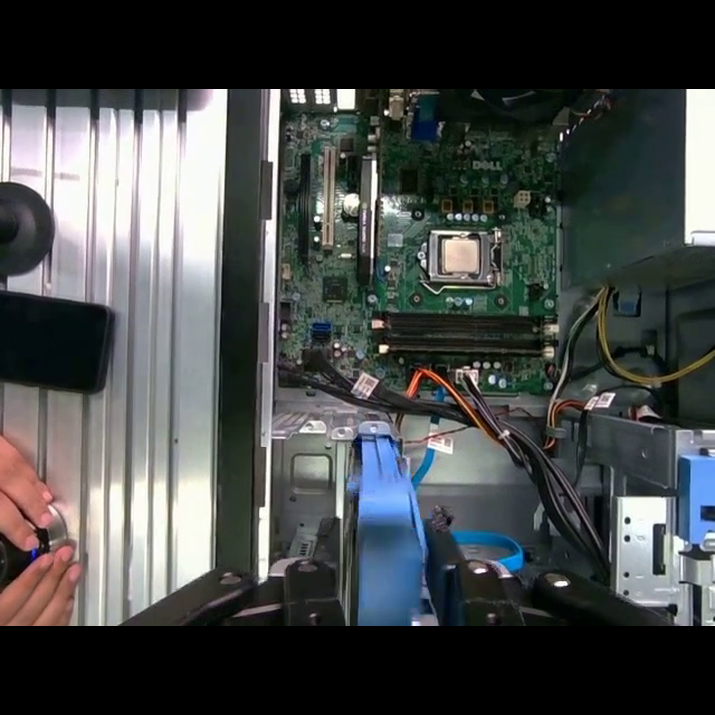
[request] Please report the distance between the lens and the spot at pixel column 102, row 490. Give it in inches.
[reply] 15.8 inches
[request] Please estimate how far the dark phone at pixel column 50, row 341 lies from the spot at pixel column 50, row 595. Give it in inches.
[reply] 8.6 inches
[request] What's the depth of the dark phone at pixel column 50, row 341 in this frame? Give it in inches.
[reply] 15.3 inches
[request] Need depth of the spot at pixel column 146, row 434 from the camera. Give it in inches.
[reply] 15.8 inches
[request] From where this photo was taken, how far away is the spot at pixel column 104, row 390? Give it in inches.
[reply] 15.8 inches
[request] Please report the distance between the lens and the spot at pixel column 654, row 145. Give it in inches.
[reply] 11.0 inches
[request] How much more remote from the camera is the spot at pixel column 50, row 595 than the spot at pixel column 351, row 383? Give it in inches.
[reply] 2.0 inches
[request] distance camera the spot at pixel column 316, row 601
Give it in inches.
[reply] 3.6 inches
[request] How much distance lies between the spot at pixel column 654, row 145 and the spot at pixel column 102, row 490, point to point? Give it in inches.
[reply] 20.0 inches
